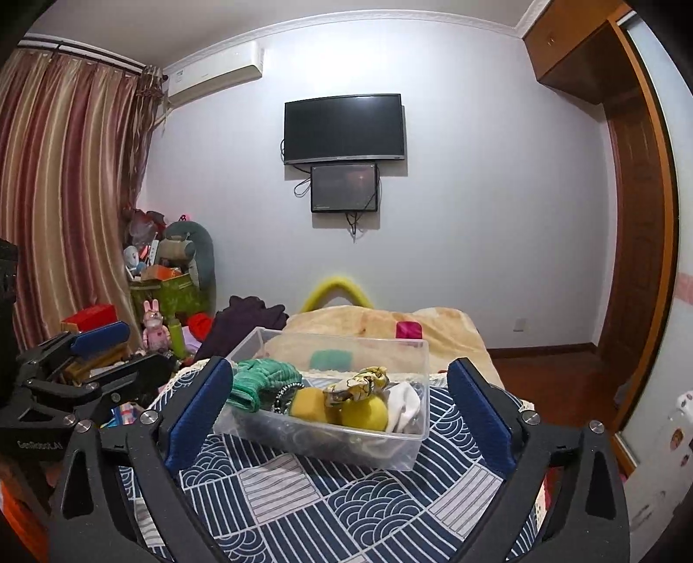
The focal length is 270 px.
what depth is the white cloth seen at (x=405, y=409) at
approximately 0.25 meters
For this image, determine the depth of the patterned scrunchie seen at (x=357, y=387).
approximately 0.23 meters
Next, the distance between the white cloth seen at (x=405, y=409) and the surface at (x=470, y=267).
approximately 1.52 meters
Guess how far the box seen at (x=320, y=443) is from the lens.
approximately 0.24 meters
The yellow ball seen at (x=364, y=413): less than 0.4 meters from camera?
yes
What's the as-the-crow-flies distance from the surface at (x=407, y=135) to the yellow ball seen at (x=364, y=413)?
approximately 1.62 meters
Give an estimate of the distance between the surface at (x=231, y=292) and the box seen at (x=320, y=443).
approximately 1.80 meters
